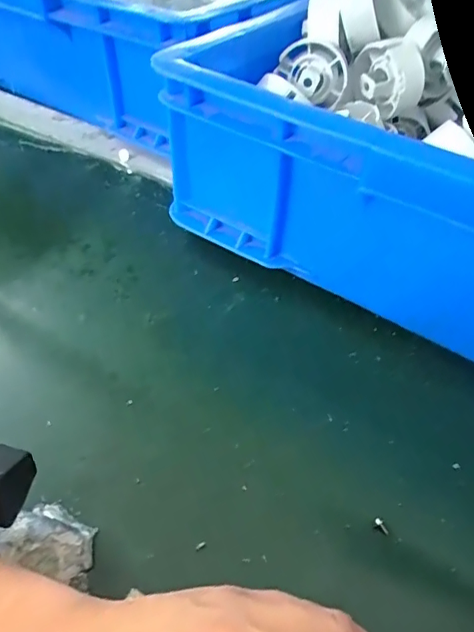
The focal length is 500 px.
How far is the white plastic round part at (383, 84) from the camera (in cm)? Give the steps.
Endpoints: (387, 39), (387, 121)
Real size ≈ 6.0 cm
Size in the image = 121 − 39 = 82 px
Distance = focal length × real size / size in the image = 500 × 6.0 / 82 = 36.6 cm
